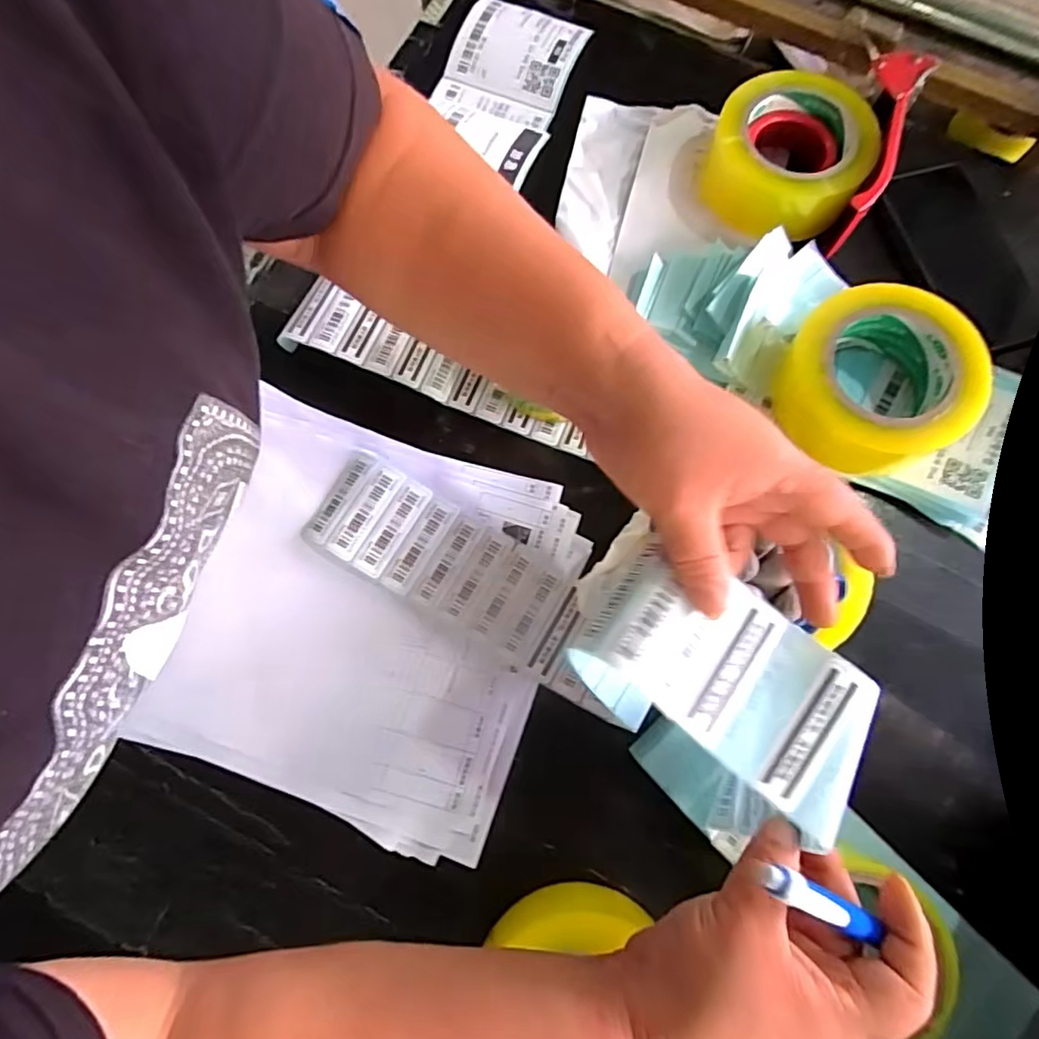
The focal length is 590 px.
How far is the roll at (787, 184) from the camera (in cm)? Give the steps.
Opposite edges: (702, 156), (880, 156)
True size ≈ 13.3 cm
Apparent size = 880 - 702 = 178 px
Distance = focal length × true size / apparent size = 590 × 13.3 / 178 = 44.1 cm
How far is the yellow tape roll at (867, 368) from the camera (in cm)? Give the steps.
Opposite edges: (769, 382), (993, 382)
True size ≈ 15.0 cm
Apparent size = 993 - 769 = 224 px
Distance = focal length × true size / apparent size = 590 × 15.0 / 224 = 39.5 cm
